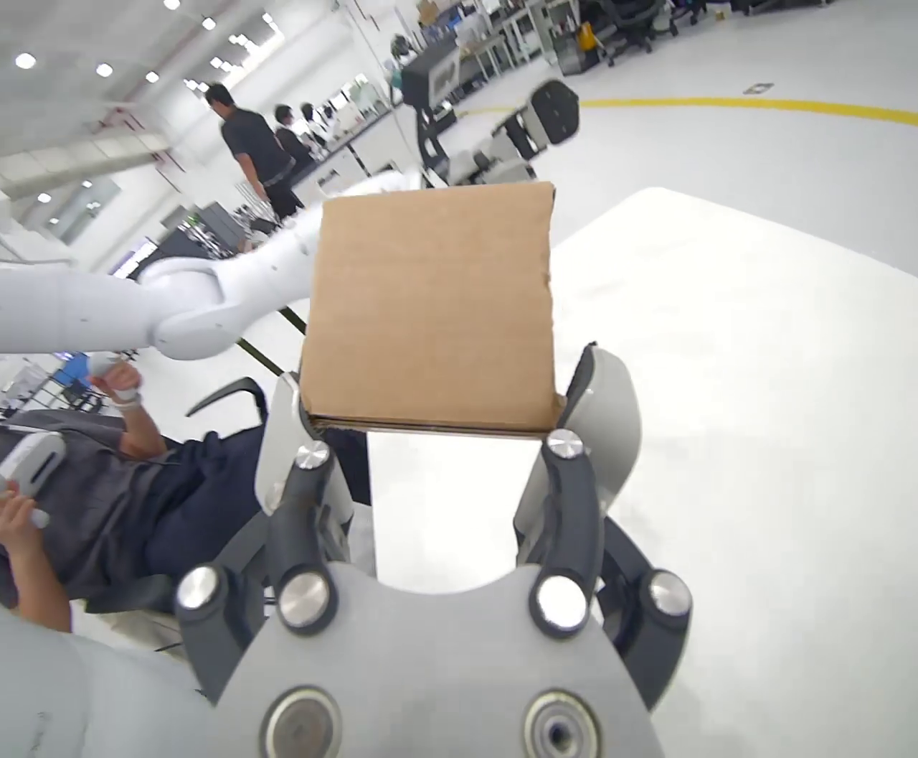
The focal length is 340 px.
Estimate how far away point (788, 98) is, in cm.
140.2
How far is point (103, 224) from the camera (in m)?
4.452
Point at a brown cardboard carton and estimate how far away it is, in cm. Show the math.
Position in the image: (432, 303)
Edges: (310, 314), (551, 308)
Apparent size = sqrt((551 - 310)**2 + (314 - 308)**2) = 241 px
True size ~ 7.7 cm
Distance from the camera = focal length * true size / apparent size = 340 * 7.7 / 241 = 10.9 cm
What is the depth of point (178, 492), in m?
0.634
